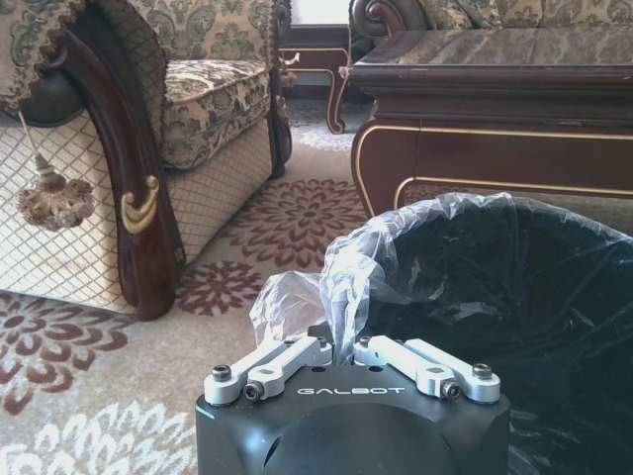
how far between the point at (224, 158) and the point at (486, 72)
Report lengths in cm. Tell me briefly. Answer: Straight-line distance, the point at (224, 158) to the point at (486, 72): 68.1 centimeters.
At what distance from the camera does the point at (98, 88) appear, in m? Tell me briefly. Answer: The depth of the point at (98, 88) is 0.600 meters.
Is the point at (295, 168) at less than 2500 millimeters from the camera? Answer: yes
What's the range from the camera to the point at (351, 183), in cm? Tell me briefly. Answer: Measured from the camera, the point at (351, 183) is 141.4 centimeters away.
